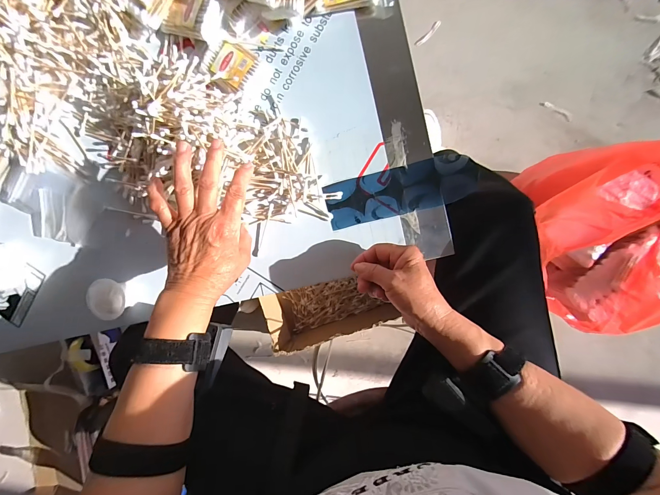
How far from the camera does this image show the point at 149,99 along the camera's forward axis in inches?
13.78

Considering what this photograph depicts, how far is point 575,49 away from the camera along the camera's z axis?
76.7 centimetres

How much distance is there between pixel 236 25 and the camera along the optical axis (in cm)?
37.1

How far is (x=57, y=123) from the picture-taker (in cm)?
40.7

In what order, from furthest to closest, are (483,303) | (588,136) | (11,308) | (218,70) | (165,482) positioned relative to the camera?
(588,136) > (11,308) > (218,70) > (483,303) > (165,482)

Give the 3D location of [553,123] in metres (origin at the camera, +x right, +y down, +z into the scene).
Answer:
(0.601, -0.334, 0.793)

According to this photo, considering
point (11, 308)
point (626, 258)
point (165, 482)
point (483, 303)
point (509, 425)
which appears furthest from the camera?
point (626, 258)

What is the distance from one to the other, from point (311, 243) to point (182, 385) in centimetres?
21.2

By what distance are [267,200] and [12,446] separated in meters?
1.317

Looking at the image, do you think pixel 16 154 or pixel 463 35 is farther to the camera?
pixel 463 35

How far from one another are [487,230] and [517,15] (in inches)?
29.90

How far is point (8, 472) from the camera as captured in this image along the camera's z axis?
3.162ft

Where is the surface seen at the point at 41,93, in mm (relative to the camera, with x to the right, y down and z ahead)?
(-386, -205, 395)

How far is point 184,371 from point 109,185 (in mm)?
296

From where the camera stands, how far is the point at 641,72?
0.760m

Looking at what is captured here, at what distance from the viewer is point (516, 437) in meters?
0.278

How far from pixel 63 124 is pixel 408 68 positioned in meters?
0.471

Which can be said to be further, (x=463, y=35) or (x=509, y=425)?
(x=463, y=35)

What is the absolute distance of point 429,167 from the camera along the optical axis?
0.376m

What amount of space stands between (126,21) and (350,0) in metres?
0.286

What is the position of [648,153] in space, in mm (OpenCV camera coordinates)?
(488, -144, 452)

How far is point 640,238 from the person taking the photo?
1.849 ft
